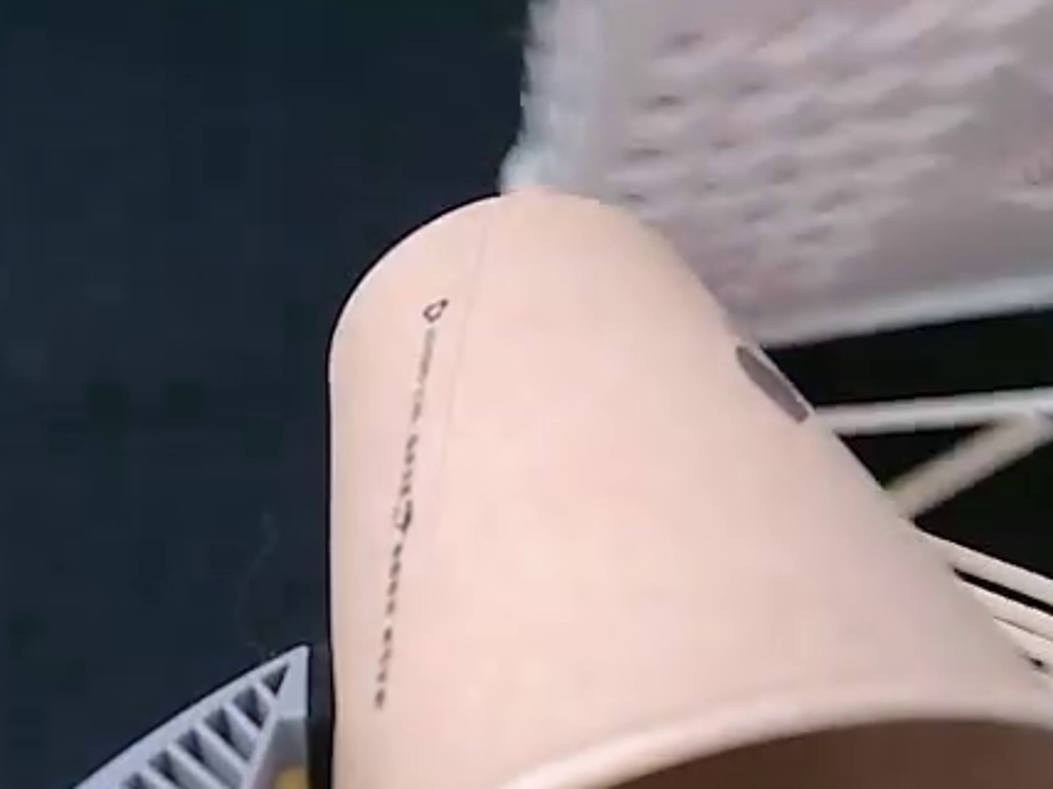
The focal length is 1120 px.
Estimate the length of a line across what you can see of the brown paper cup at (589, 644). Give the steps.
True size ≈ 6.4 cm
Edges: (333, 634), (1028, 662)
Size in pixels = √((1028 − 333)² + (662 − 634)²) = 696 px
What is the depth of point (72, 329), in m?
0.290
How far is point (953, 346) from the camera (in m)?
0.275
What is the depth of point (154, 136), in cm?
30.2
